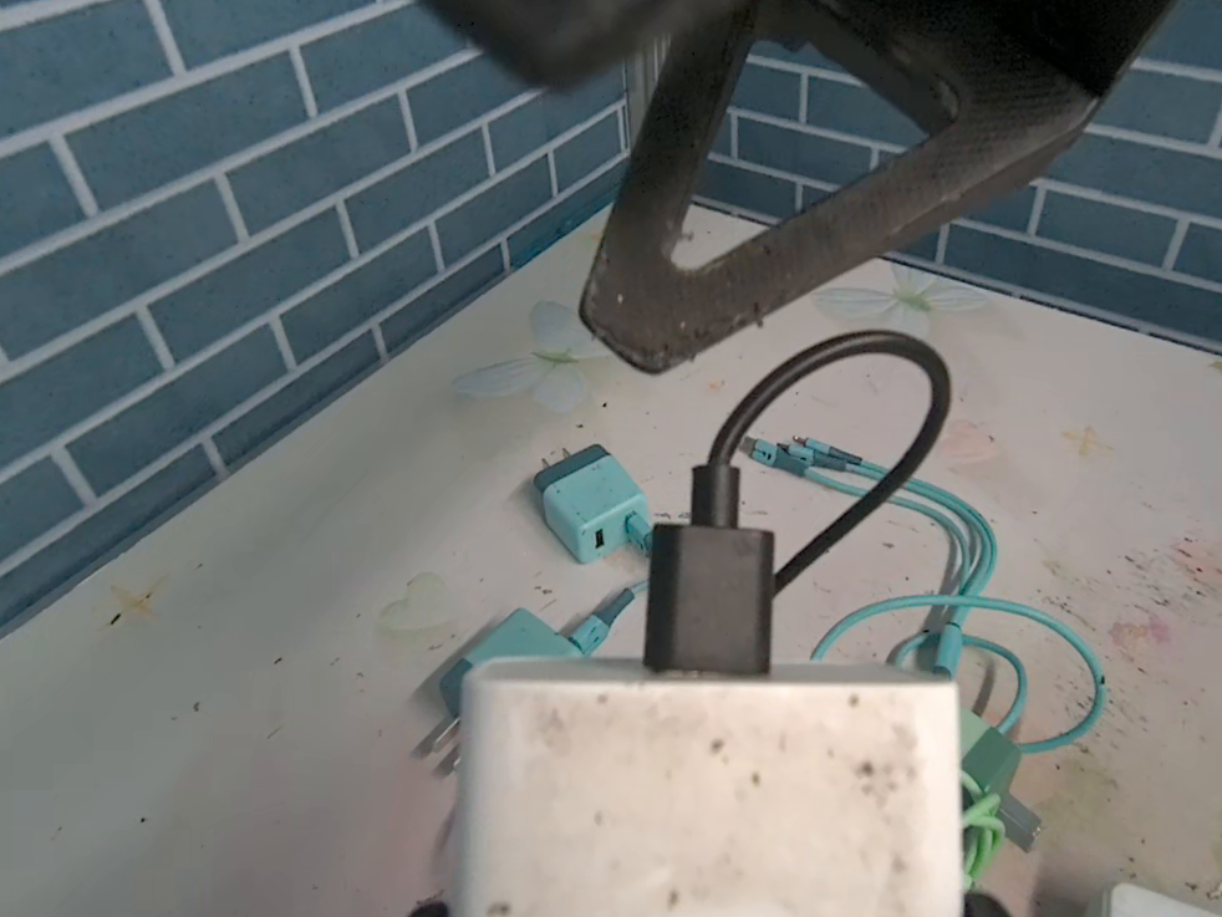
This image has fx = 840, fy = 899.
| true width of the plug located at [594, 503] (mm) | 45 |
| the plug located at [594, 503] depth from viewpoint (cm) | 40.1 |
